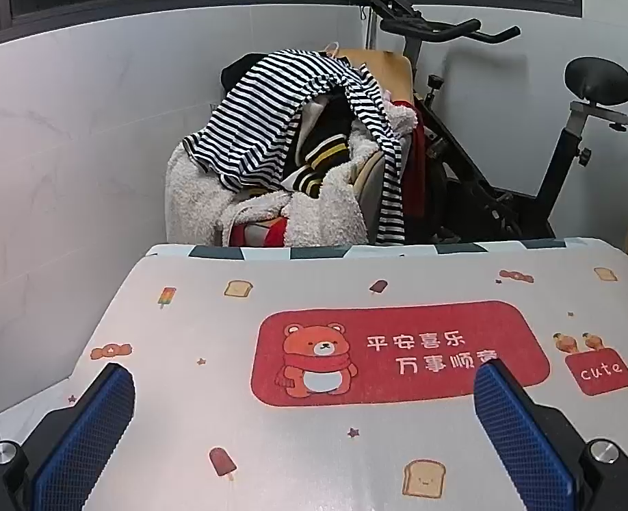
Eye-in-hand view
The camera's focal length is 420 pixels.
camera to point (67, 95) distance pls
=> 89 centimeters
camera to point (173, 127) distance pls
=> 114 centimeters
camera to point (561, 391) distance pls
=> 43 centimeters
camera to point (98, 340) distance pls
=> 54 centimeters
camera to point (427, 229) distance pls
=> 134 centimeters
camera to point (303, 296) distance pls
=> 64 centimeters
